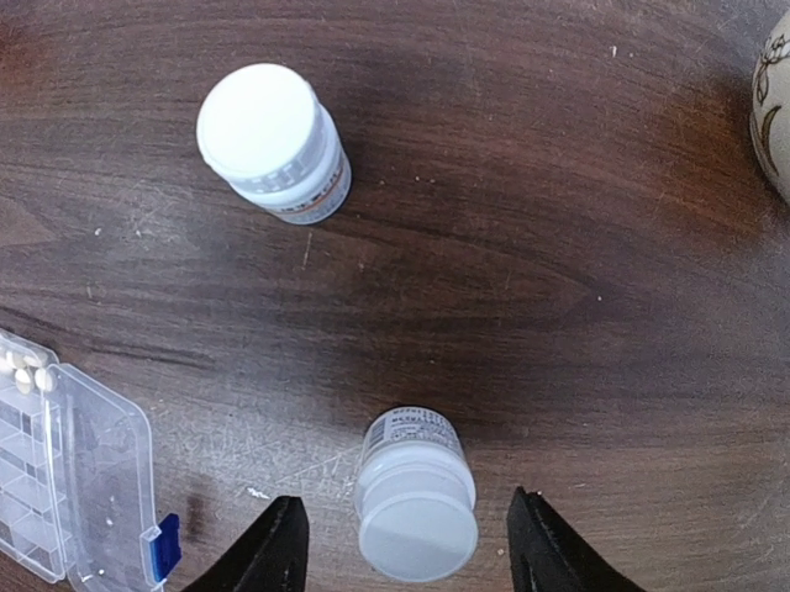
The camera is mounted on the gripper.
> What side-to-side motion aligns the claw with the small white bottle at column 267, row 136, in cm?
3.1 cm left.
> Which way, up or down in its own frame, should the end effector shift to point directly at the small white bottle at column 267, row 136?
Up.
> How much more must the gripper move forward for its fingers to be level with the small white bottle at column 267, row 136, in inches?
About 1.1 in.
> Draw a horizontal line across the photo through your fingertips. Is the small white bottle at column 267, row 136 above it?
Yes.
